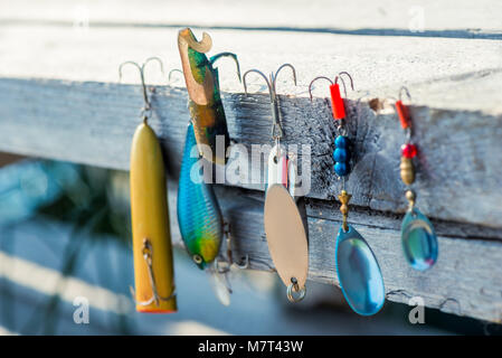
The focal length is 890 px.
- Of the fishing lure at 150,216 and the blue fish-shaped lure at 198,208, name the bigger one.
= fishing lure
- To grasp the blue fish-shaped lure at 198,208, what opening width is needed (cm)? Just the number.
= 2
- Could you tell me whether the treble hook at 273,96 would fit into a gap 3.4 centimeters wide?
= yes
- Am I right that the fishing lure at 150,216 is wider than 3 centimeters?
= no
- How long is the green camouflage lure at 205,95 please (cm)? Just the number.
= 6
